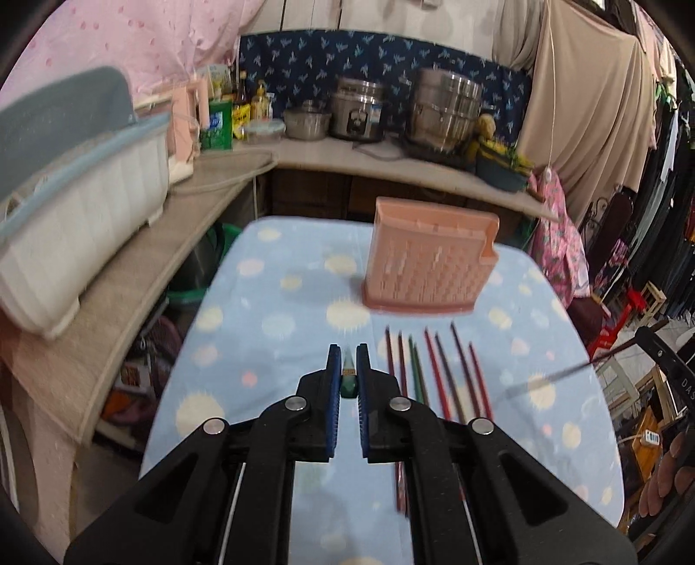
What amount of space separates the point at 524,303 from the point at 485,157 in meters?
0.649

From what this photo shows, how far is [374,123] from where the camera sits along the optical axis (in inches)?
35.86

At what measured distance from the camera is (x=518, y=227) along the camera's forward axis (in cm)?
94.5

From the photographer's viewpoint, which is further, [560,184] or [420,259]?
[560,184]

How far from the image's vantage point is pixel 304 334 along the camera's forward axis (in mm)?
343

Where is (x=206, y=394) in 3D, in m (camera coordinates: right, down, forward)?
(-0.164, 0.131, 0.259)

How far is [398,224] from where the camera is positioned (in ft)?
0.965

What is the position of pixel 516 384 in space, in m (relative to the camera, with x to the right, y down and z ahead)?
(0.239, 0.147, 0.305)

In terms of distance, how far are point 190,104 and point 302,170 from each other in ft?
1.442

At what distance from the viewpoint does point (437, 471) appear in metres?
0.046

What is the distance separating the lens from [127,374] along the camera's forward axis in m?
0.418

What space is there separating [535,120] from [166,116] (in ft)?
4.643

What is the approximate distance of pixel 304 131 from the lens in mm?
883

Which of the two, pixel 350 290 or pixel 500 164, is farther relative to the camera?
pixel 500 164

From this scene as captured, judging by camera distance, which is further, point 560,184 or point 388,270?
point 560,184

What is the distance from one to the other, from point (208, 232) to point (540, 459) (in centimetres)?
85.6

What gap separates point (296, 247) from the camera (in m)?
0.479
